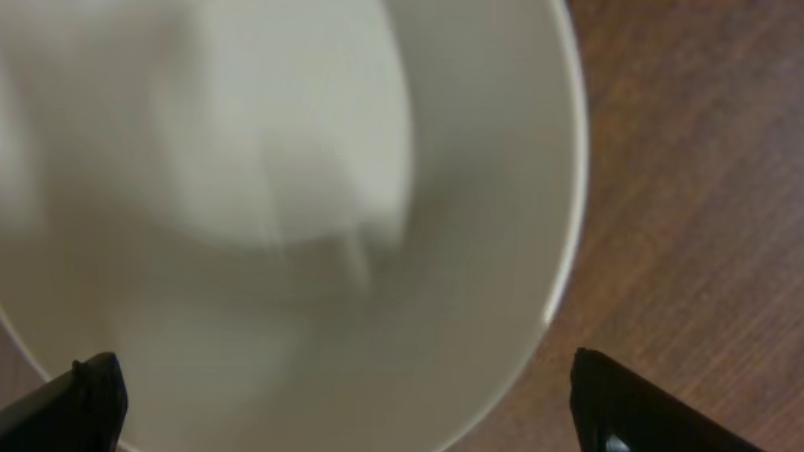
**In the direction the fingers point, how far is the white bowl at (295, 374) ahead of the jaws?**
~68 millimetres.

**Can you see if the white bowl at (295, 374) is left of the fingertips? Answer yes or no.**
Yes.

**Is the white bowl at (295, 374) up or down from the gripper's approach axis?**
Down.

